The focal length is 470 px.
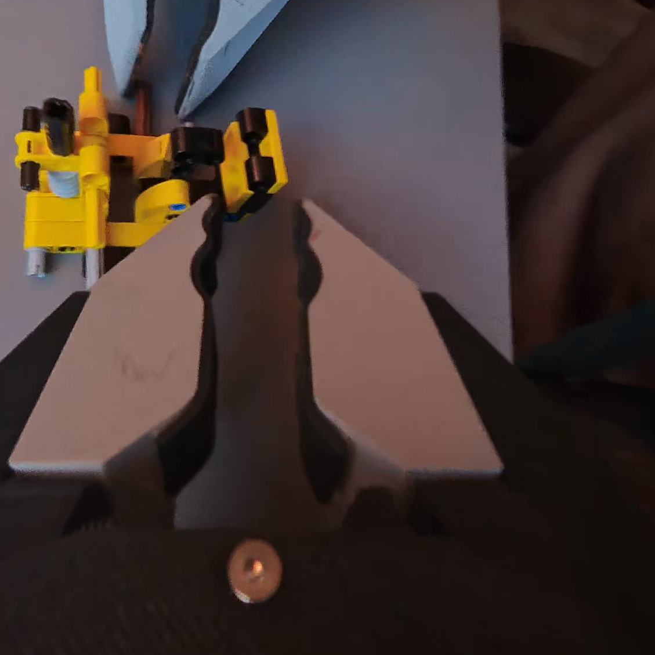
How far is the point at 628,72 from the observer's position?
251mm

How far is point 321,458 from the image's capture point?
79mm

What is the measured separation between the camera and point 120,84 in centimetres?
14.1

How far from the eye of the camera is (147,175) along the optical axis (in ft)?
0.46

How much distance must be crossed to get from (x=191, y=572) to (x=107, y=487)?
0.062ft

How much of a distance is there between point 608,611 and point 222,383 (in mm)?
111

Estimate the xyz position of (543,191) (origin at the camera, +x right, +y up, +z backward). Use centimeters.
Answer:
(11.5, 7.8, -26.5)

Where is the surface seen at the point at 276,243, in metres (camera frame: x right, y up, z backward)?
(-0.020, 0.032, -0.168)

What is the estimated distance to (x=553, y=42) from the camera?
5.039ft

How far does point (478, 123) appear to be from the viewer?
0.23 metres

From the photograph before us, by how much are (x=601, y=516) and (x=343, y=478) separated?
0.03 meters

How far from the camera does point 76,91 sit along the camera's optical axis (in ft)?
0.46

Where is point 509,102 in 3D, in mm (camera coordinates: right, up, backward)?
(124, 159, -323)

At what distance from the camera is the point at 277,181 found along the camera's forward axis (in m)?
0.13

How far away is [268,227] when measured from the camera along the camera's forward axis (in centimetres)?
16.7
